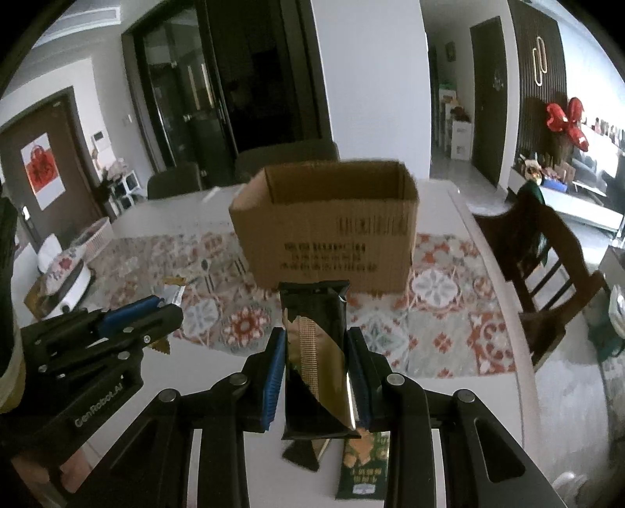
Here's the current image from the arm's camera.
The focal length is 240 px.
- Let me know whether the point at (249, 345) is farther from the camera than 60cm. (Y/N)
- N
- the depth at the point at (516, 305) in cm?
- 27.1cm
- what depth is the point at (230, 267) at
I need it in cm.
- 43.9cm
